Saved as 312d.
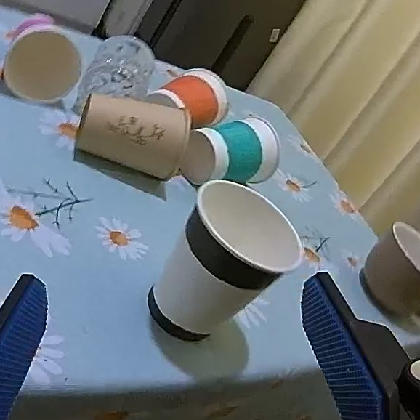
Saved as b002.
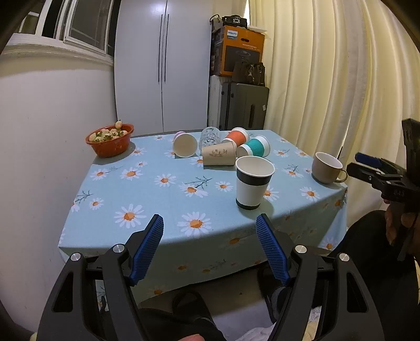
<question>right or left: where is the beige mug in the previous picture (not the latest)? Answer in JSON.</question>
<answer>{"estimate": "left"}</answer>
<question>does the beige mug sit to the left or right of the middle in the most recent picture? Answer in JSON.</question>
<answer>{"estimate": "right"}</answer>
